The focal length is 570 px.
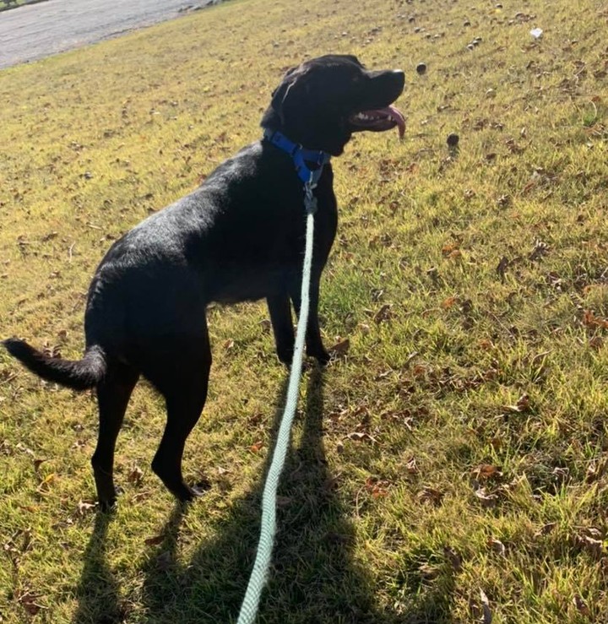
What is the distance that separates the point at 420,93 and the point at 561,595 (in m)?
6.97

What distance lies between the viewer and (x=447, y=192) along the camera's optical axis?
17.0 feet

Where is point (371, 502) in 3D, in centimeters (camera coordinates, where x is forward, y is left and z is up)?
(270, -32, -90)

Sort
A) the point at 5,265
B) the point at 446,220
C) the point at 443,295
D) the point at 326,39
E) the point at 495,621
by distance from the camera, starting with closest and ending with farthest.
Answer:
the point at 495,621 → the point at 443,295 → the point at 446,220 → the point at 5,265 → the point at 326,39

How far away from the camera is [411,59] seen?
903 centimetres

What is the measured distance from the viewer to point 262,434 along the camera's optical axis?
133 inches

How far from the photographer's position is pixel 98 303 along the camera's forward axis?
265 centimetres

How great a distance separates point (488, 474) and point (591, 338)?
112 cm

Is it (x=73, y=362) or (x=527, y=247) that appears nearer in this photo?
(x=73, y=362)

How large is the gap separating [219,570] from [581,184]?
398 cm

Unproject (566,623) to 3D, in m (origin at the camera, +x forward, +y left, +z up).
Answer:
(1.93, -0.89, -1.05)

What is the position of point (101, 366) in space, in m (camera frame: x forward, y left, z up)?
(2.46, 0.87, -0.24)

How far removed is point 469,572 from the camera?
2.21m

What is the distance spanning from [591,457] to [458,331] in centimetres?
121

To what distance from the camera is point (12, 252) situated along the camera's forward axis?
6.91 m

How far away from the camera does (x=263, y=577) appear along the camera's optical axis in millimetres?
1492

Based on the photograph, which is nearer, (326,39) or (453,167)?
(453,167)

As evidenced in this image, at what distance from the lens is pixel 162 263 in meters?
2.68

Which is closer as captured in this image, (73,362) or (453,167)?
(73,362)

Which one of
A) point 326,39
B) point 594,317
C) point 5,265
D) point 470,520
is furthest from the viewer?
point 326,39

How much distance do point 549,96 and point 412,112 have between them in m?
1.58

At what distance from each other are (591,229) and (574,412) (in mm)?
1859

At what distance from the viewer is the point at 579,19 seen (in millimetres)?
8167
